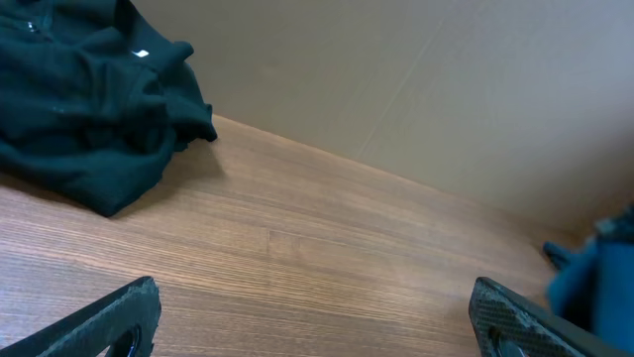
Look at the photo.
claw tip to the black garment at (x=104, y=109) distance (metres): 0.303
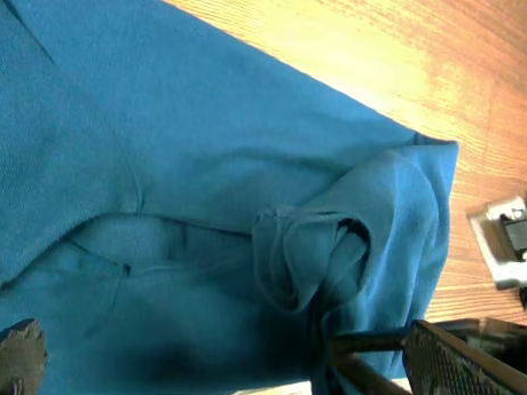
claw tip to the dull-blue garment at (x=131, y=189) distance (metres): 0.112
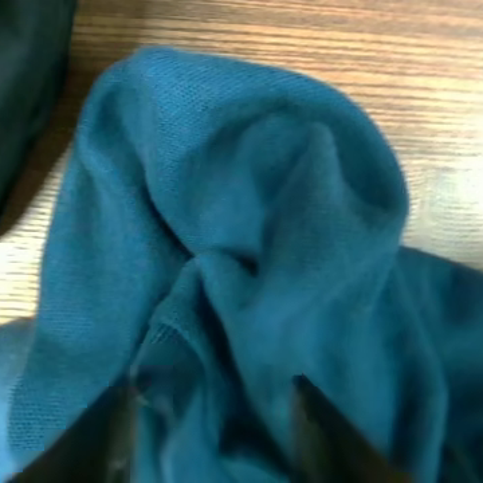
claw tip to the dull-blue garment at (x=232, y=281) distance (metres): 0.040
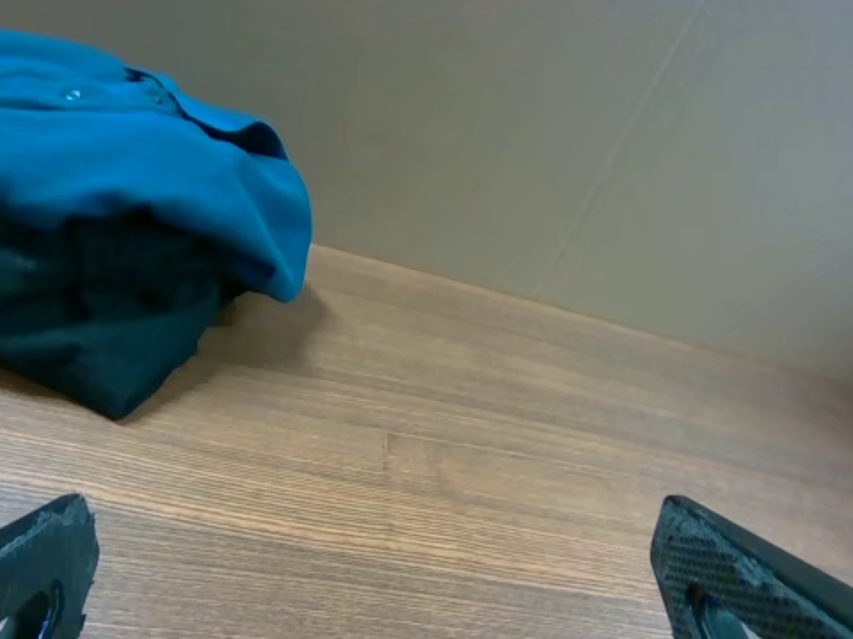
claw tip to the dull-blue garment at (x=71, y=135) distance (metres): 0.314
